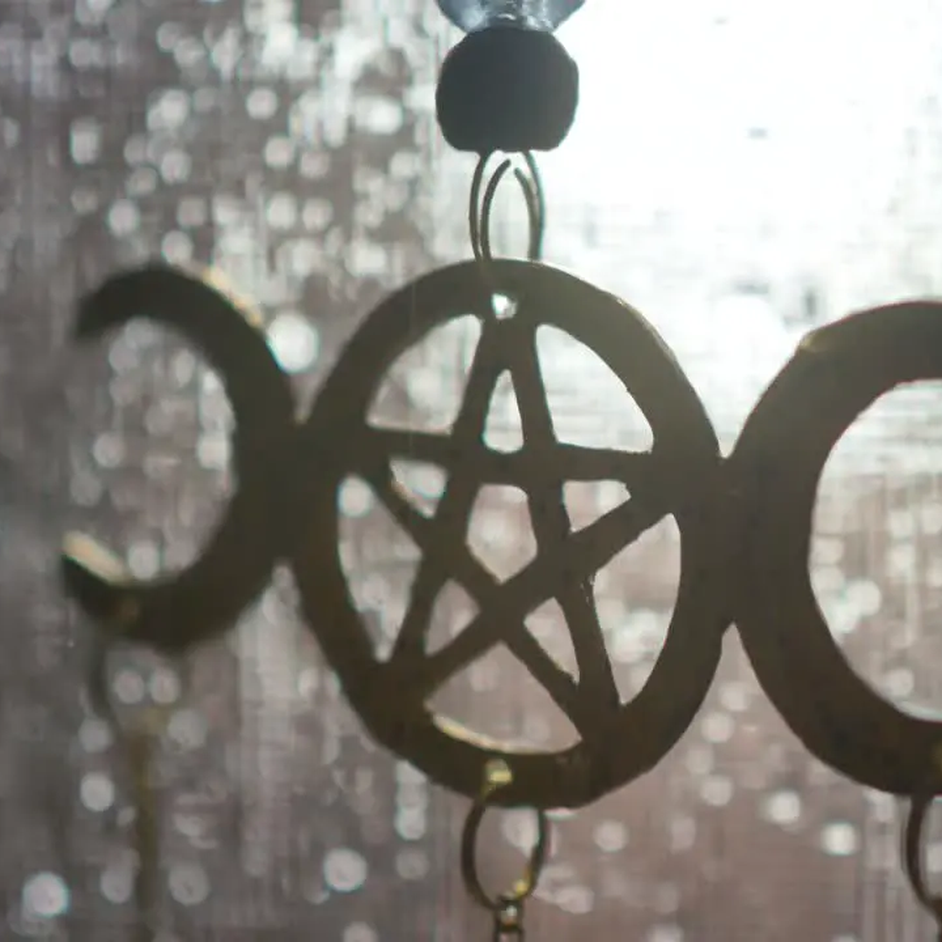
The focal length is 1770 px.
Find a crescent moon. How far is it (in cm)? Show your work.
Location: (784, 543)
Edges: (878, 309), (878, 788)
Apparent span = 788 - 309 = 479 px
Real span ≈ 2.6 cm
Depth = focal length * real span / apparent span = 1770 * 2.6 / 479 = 9.6 cm
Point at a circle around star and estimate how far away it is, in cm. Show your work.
Location: (560, 547)
Edges: (479, 266), (560, 803)
Apparent span = sqrt((560 - 479)^2 + (803 - 266)^2) = 543 px
Real span ≈ 3.1 cm
Depth = focal length * real span / apparent span = 1770 * 3.1 / 543 = 10.1 cm
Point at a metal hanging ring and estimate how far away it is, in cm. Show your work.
Location: (471, 856)
Edges: (491, 762), (508, 932)
Apparent span = sqrt((508 - 491)^2 + (932 - 762)^2) = 171 px
Real span ≈ 1.0 cm
Depth = focal length * real span / apparent span = 1770 * 1.0 / 171 = 10.4 cm
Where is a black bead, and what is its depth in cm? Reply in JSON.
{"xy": [506, 90], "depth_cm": 9.9}
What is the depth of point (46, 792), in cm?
13.0
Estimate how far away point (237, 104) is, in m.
0.13
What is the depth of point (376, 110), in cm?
12.4
